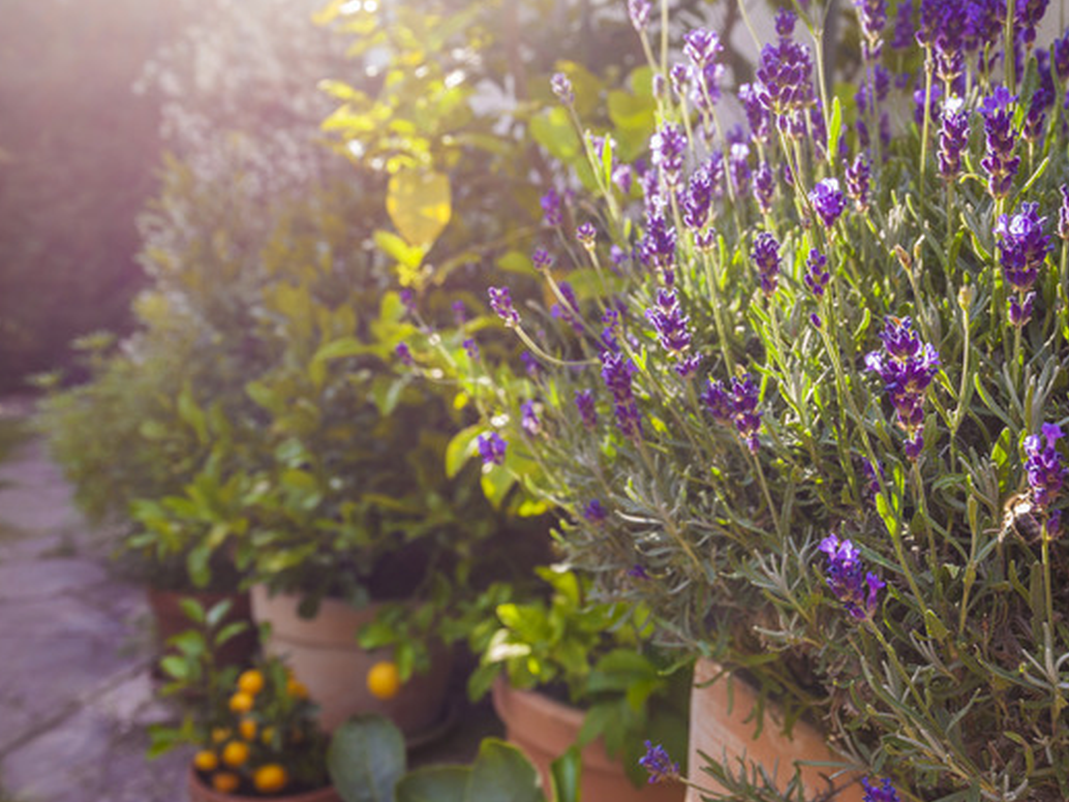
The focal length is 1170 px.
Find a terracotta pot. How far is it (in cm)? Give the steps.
Pixel: (350, 666)
Opposite edges: (253, 604), (443, 724)
Span in the image = √((443 - 253)² + (724 - 604)²) = 225 px
True span ≈ 28.8 cm
Depth = focal length · true span / span in the image = 1170 · 28.8 / 225 = 149.8 cm
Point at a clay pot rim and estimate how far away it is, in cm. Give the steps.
Pixel: (257, 796)
Opposite edges: (187, 782), (340, 796)
Span in the image = √((340 - 187)² + (796 - 782)²) = 154 px
True span ≈ 17.7 cm
Depth = focal length · true span / span in the image = 1170 · 17.7 / 154 = 134.5 cm
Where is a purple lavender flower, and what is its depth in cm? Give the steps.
Pixel: (904, 375)
Opposite edges: (896, 317), (917, 455)
Span in the image = √((917 - 896)² + (455 - 317)²) = 140 px
True span ≈ 6.0 cm
Depth = focal length · true span / span in the image = 1170 · 6.0 / 140 = 50.1 cm
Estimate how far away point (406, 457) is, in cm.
135.3
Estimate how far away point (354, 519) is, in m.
1.35
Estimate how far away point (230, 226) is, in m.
1.82
